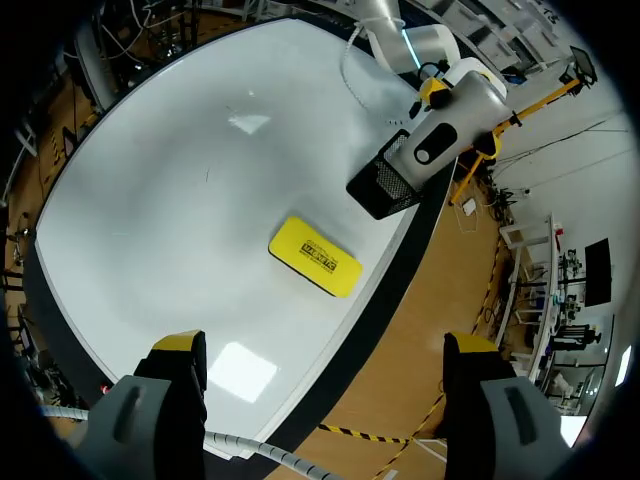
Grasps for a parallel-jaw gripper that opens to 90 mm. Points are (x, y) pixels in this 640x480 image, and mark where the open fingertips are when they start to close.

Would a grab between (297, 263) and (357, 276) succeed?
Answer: No

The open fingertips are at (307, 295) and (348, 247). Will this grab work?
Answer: Yes

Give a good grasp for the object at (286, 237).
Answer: [[298, 284], [329, 237]]

